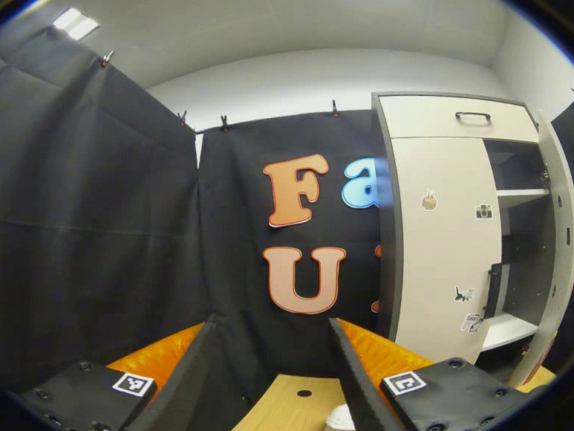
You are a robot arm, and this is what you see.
Q1. Would you say the spot at pixel (x=102, y=124) lies more than 23 centimetres from where the camera is? Reply YES or NO.
A1. YES

Q2. Please tell me the depth of the spot at pixel (x=465, y=261) as seen from the camera. Write numbers in words.
A2. Forty-one centimetres

Q3. Estimate the distance from the camera to the spot at pixel (x=188, y=268). Write numbers in words.
A3. Eighty-nine centimetres

Q4. camera to the spot at pixel (x=235, y=237) distance pls
Write numbers in words.
A4. One hundred six centimetres

Q5. how far between the spot at pixel (x=132, y=218) and the spot at pixel (x=188, y=268)
Write numbers in words.
A5. Thirty-six centimetres

